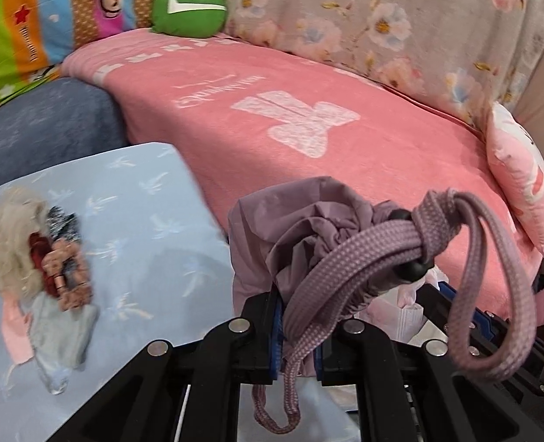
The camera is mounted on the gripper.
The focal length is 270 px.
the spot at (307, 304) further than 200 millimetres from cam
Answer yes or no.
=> No
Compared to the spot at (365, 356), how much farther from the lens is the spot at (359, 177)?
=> 354 millimetres
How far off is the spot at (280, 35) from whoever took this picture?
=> 907 millimetres
